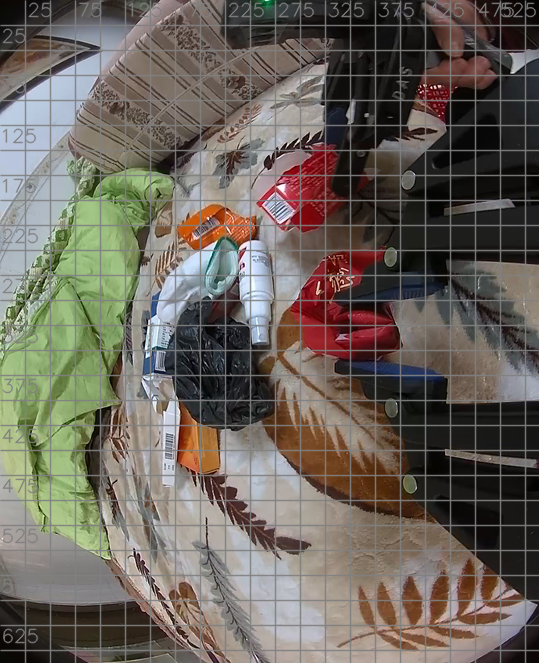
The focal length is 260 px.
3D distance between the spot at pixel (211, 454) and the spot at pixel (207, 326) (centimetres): 11.9
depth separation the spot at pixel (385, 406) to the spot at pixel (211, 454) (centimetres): 12.7
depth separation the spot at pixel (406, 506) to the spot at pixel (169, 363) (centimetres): 5.8
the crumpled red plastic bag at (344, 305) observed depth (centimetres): 11.2
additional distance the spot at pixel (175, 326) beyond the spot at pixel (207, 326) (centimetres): 5.5
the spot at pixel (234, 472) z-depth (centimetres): 19.7
